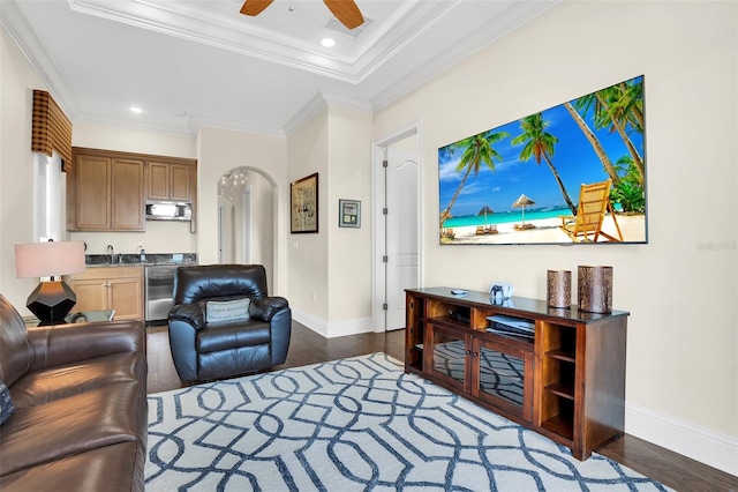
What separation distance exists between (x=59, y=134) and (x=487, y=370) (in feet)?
15.4

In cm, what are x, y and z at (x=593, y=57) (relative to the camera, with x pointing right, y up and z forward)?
(141, 119, 230)

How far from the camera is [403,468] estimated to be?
1.81 meters

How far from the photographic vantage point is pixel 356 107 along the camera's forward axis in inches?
180

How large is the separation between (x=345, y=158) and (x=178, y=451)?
136 inches

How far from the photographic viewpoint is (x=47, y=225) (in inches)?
162

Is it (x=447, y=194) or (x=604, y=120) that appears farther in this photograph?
(x=447, y=194)

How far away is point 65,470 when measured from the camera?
101cm

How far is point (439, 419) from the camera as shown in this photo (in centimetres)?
230

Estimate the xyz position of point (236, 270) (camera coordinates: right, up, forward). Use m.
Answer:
(-1.30, -0.24, 3.60)

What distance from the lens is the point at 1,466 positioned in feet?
3.40

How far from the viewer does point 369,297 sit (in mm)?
4711

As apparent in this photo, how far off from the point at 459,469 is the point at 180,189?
535 cm

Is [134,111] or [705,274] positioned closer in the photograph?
[705,274]

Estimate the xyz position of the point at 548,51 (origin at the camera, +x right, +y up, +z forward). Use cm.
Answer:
(126, 136, 257)

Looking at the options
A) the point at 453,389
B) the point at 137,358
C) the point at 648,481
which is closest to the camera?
the point at 648,481

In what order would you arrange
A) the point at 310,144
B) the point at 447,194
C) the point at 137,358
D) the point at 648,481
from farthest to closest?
the point at 310,144, the point at 447,194, the point at 137,358, the point at 648,481

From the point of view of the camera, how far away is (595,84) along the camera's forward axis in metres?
2.29

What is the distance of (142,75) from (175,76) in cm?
34

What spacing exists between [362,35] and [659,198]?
2.78m

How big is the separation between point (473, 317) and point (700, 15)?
2028mm

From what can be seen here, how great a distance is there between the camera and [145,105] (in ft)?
15.5

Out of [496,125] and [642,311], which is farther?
[496,125]
